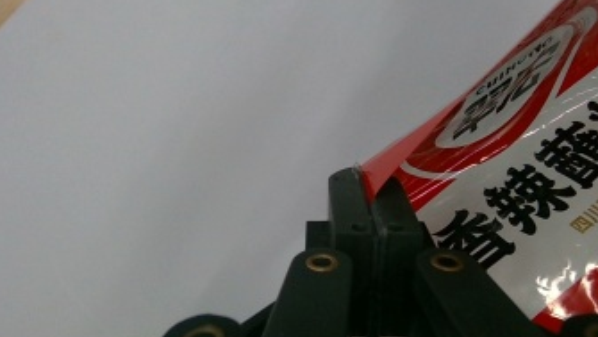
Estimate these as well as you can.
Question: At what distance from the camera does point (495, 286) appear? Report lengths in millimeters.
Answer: 65 millimeters

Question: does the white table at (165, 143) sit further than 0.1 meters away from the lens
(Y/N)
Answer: Y

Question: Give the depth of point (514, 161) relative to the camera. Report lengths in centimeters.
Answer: 15.4 centimeters

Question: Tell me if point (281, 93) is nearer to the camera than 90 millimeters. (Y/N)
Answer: N

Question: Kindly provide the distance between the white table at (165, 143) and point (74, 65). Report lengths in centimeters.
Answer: 10.2 centimeters

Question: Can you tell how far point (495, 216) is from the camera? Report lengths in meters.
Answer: 0.147 meters

